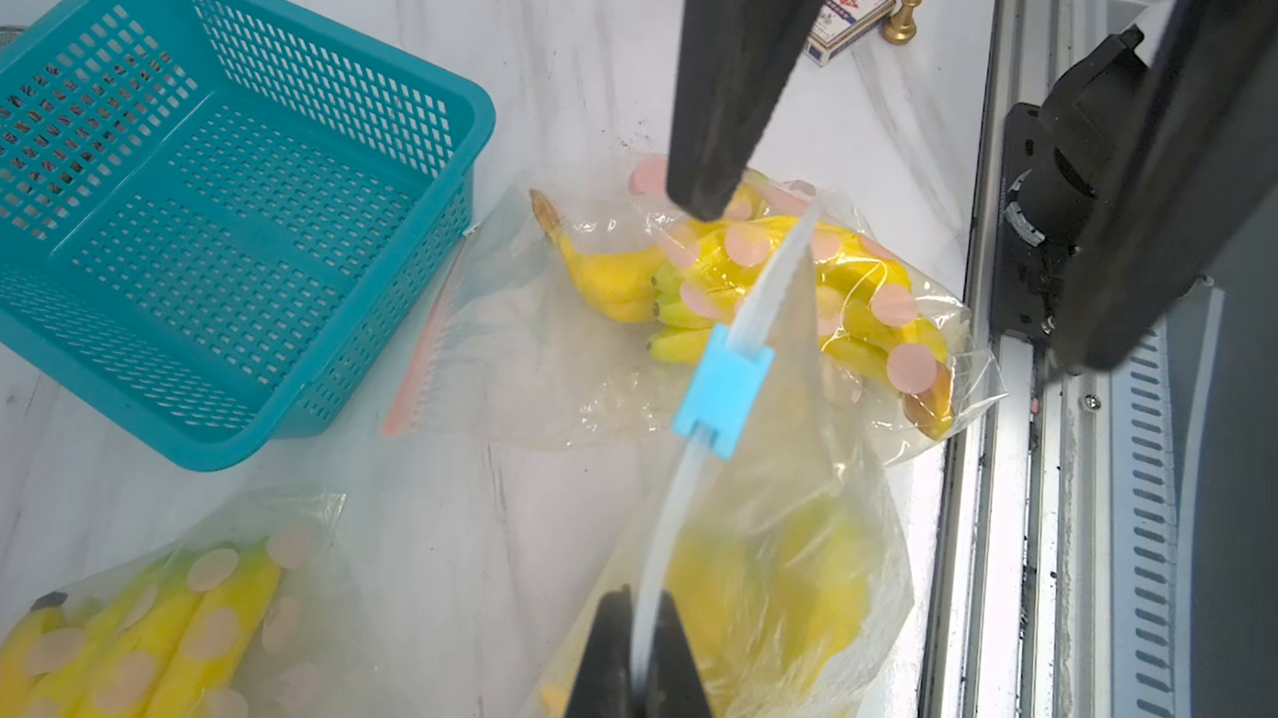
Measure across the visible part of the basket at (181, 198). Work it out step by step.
Physical size ≈ 26.6 cm
Edges: (43, 371), (295, 5)
Size in the image = √((295 − 43)² + (371 − 5)²) = 444 px
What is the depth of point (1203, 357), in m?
0.426
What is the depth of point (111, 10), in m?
0.474
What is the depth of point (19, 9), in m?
0.477
